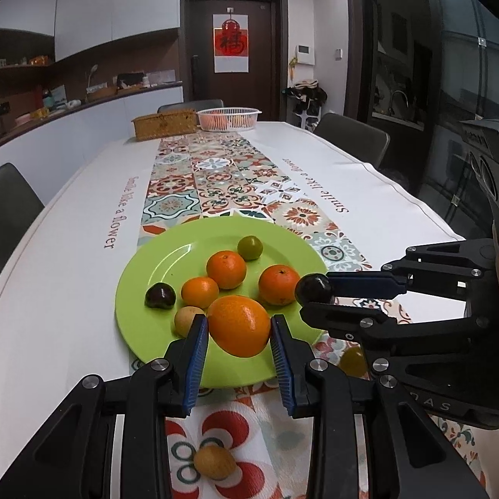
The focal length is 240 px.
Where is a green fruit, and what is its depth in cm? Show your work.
Pixel: (249, 247)
Opposite edges: (241, 238), (259, 258)
Apparent span = sqrt((259 - 241)^2 + (258 - 238)^2) = 27 px
Actual span ≈ 3.0 cm
Distance from the camera = focal length * actual span / apparent span = 240 * 3.0 / 27 = 26.7 cm
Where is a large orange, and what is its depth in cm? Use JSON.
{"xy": [239, 324], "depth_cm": 11.0}
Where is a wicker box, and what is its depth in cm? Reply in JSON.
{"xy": [164, 124], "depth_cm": 77.6}
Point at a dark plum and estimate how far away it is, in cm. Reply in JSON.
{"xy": [314, 288], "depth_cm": 13.9}
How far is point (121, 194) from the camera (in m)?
0.43
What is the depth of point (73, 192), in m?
0.47
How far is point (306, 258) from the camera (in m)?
0.25
